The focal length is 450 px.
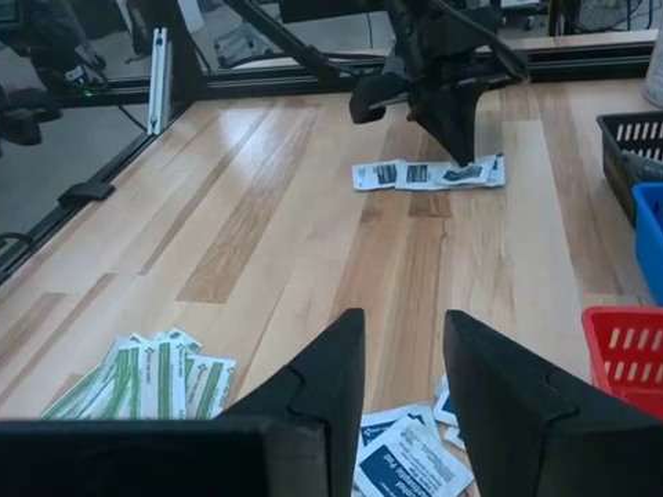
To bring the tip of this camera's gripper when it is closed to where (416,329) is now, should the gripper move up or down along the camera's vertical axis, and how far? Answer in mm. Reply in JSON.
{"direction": "down", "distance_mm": 37}

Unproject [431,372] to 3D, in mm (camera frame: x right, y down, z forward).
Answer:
(63, 78, 278)

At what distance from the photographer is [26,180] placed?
543 mm

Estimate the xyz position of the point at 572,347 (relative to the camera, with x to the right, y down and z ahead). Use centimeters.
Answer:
(15.2, 6.2, 27.1)

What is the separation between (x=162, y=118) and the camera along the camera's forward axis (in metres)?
0.644

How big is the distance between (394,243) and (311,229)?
8.0cm

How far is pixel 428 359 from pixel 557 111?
0.373m

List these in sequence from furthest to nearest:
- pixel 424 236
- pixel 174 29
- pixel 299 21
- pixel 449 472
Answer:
pixel 299 21 → pixel 174 29 → pixel 424 236 → pixel 449 472

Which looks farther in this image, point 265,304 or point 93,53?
point 93,53

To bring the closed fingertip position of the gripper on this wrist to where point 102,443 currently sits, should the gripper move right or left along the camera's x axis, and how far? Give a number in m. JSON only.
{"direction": "left", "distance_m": 0.036}

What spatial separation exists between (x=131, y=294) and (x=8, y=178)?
0.801 feet

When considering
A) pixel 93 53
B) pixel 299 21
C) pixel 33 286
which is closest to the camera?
pixel 33 286

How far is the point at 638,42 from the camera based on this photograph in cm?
56.1

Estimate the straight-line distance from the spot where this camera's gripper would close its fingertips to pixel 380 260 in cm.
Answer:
25.7

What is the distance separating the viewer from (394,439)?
245 millimetres

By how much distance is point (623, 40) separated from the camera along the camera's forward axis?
57.7cm

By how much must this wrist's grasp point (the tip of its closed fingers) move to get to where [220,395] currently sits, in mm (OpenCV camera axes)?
(-89, 76, 183)

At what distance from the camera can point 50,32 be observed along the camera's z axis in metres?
0.722

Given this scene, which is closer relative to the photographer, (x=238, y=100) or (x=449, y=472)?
(x=449, y=472)

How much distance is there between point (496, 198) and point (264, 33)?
0.400 metres

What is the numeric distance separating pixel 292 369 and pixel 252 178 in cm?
44.4

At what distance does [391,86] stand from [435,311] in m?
0.232

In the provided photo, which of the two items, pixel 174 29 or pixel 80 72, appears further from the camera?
pixel 80 72

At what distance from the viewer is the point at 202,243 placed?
1.399 feet

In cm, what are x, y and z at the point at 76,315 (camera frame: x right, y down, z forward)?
(-20.8, 5.5, 38.0)

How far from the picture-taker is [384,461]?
236mm

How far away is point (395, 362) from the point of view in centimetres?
28.8
